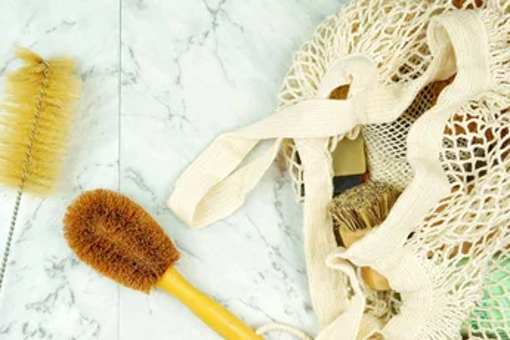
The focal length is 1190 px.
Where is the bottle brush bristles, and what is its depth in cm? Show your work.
Pixel: (36, 123)
Edges: (21, 188), (49, 59)
Size in the image = sqrt((49 - 21)^2 + (188 - 59)^2) = 132 px
Actual size ≈ 12.1 cm
Depth = focal length * actual size / size in the image = 1190 * 12.1 / 132 = 109.1 cm
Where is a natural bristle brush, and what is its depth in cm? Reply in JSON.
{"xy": [145, 260], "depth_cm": 106.9}
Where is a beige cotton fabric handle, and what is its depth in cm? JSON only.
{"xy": [323, 250], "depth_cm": 109.7}
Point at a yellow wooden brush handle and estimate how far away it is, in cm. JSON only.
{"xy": [216, 317], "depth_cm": 107.6}
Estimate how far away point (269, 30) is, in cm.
115.6
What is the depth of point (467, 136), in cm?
101.4
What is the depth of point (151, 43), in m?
1.15
